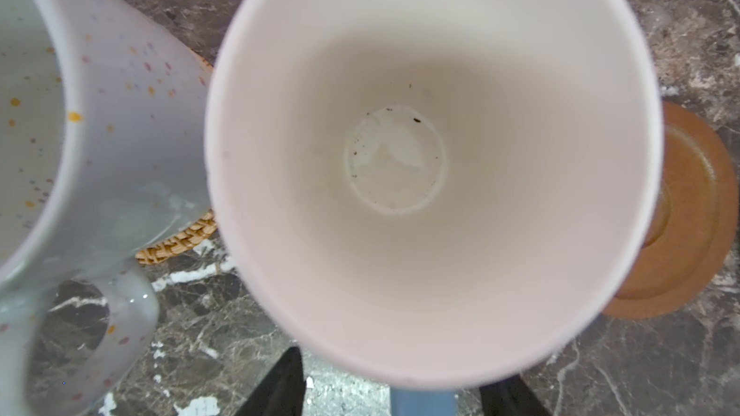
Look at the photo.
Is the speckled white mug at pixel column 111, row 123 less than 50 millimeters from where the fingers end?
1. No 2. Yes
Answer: 1
